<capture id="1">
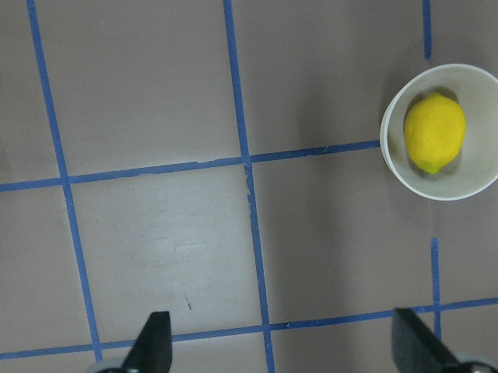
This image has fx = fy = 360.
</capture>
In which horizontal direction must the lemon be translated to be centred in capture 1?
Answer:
Left.
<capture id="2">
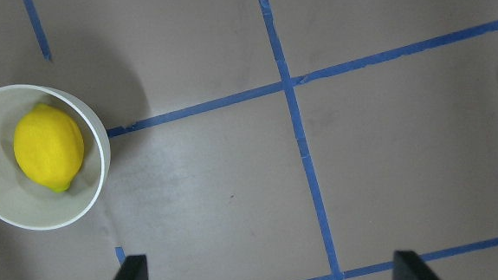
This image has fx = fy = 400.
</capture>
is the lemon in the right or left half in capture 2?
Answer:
Left.
